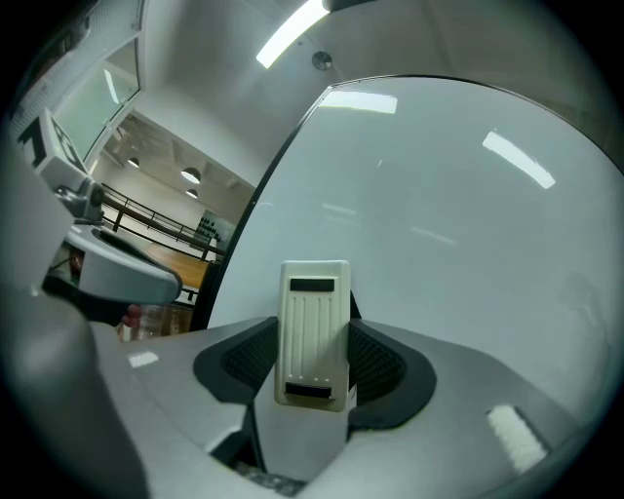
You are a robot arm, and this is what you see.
The spot at pixel (343, 196): how much farther than the spot at pixel (373, 252) (cm)? Roughly is fine. Spell it out.

Four centimetres

what is distance of the eraser at (315, 332) to the camera
(in cm) Roughly is fine. Spell it out.

Nine centimetres

Compared with the spot at pixel (194, 211), is the spot at pixel (295, 215) farther from the camera?

No

Estimate depth: the spot at pixel (319, 266). (in cm) Roughly is fine. Spell it out.

Ten centimetres

For this image, determine the depth of the spot at pixel (312, 172). (in cm) Roughly is fine. Spell it out.

Twenty-two centimetres

